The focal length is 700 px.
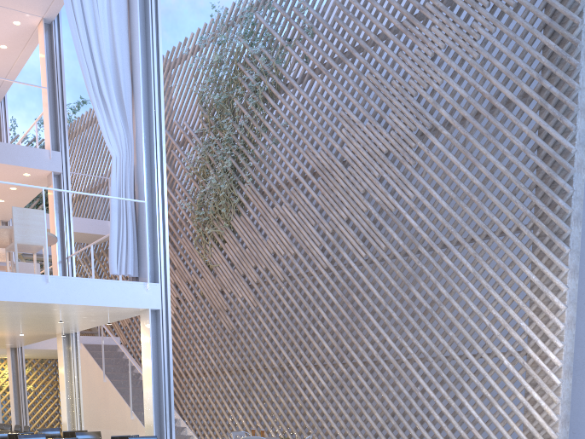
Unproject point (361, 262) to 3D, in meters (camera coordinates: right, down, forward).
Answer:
(0.54, 0.32, 5.84)

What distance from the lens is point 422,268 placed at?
5383 mm

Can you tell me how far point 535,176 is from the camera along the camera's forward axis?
4.89 meters

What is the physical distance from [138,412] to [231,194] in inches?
91.9

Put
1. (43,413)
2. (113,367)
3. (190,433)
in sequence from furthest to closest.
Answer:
(43,413)
(113,367)
(190,433)

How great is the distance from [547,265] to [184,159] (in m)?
4.30

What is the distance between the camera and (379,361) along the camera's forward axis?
552 centimetres

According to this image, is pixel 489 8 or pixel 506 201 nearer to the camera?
pixel 506 201

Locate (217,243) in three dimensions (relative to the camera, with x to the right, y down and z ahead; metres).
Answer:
(-0.74, 0.22, 7.36)

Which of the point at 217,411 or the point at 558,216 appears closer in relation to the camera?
the point at 558,216

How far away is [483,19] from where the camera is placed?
5416mm

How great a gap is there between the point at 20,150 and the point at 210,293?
2111mm

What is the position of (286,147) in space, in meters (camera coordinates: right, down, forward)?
(-0.06, -0.55, 6.71)

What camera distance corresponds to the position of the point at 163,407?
4.63m

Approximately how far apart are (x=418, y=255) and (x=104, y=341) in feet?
12.6

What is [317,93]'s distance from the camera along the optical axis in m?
6.50

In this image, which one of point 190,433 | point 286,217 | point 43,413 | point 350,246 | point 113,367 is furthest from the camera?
point 43,413

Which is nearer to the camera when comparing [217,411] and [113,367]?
[217,411]

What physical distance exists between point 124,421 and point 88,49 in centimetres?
379

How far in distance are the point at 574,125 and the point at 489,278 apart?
3.12 ft

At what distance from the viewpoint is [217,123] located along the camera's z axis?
7.42 m

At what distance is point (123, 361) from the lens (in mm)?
8208

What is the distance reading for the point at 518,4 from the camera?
531cm
